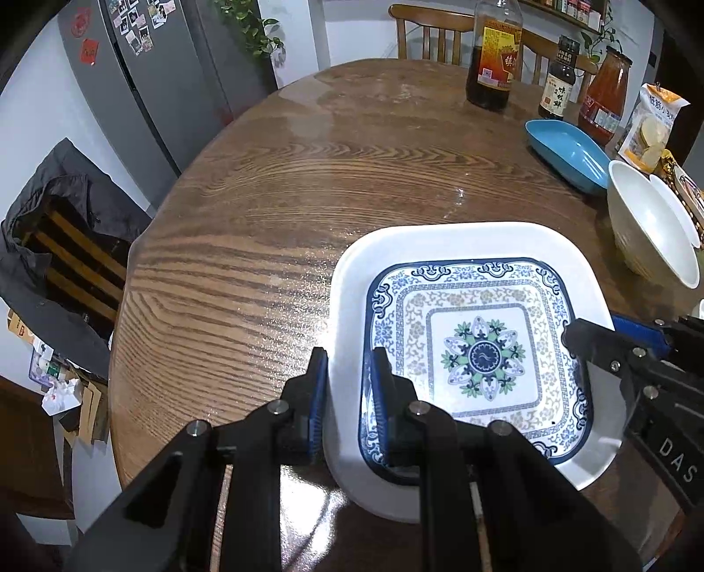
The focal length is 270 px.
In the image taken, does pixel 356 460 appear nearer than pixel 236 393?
Yes

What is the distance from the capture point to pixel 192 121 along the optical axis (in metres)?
0.813

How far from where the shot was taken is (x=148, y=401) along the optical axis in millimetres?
132

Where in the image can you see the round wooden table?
(308, 198)

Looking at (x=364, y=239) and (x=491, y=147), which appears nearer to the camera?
(x=364, y=239)

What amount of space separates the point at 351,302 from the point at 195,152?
1252mm

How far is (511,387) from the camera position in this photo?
112 millimetres

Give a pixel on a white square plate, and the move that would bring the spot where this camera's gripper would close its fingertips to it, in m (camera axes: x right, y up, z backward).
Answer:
(462, 236), offset (0.066, 0.066, -0.021)

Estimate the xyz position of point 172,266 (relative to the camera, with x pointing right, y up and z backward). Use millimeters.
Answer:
(-147, 18, -183)

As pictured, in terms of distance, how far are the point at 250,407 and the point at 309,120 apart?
30.0cm

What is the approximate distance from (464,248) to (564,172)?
6.87 inches

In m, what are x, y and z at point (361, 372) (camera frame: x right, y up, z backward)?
(0.004, -0.040, -0.125)

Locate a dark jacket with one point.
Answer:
[66,247]

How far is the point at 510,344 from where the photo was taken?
4.92 inches

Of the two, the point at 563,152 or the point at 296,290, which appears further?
the point at 563,152

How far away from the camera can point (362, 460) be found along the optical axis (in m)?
0.102

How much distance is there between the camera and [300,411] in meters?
0.079

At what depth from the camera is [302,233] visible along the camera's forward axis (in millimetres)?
185

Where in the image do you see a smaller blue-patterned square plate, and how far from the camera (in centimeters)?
(482, 352), 12.5 centimeters

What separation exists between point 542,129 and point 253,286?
1.184ft

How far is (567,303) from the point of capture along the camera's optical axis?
126 millimetres
